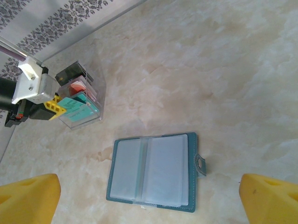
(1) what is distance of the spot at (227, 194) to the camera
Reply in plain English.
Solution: The camera sees the spot at (227, 194) at a depth of 21.5 cm.
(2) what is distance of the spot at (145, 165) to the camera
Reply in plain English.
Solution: The camera sees the spot at (145, 165) at a depth of 28.2 cm.
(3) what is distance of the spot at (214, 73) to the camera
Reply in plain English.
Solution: The camera sees the spot at (214, 73) at a depth of 29.1 cm.
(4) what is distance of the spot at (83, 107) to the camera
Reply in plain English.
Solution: The camera sees the spot at (83, 107) at a depth of 40.6 cm.
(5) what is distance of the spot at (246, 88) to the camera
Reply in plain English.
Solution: The camera sees the spot at (246, 88) at a depth of 25.2 cm.
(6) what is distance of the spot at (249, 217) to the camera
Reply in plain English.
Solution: The camera sees the spot at (249, 217) at a depth of 8.7 cm.
